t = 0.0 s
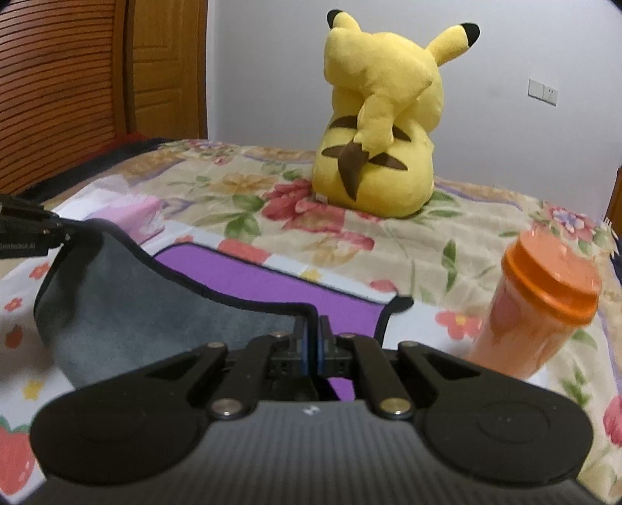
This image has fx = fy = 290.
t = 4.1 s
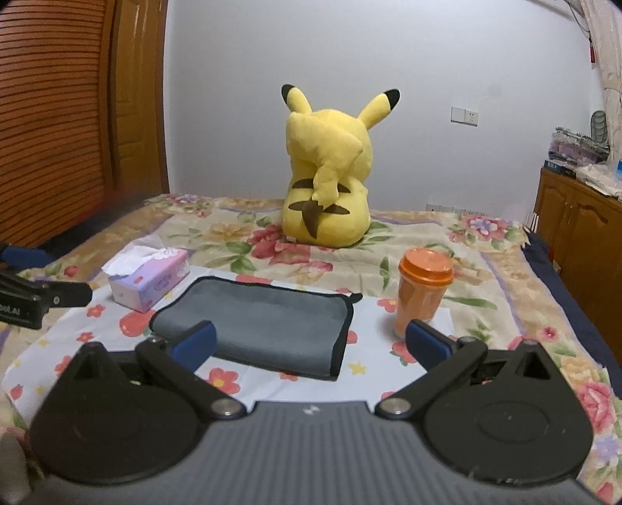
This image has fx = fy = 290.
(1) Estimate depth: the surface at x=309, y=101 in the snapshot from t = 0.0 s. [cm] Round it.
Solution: 145 cm
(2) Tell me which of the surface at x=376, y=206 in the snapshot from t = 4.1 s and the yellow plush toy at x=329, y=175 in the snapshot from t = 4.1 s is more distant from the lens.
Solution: the surface at x=376, y=206 in the snapshot from t = 4.1 s
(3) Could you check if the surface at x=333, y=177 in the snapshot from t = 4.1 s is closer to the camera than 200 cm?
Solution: yes
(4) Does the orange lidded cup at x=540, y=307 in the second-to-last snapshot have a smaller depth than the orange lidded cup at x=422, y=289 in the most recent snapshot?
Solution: yes
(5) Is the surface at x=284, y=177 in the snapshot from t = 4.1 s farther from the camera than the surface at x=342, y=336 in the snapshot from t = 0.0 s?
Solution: yes
